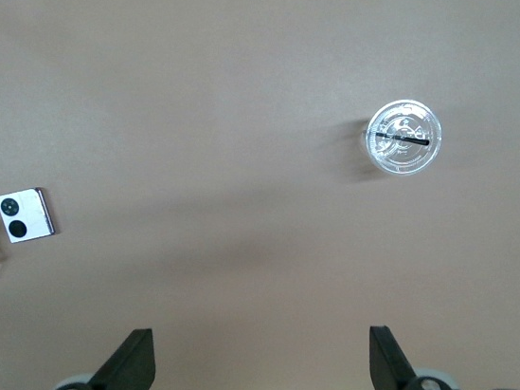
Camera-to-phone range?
62.8 cm
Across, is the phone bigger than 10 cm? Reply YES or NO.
NO
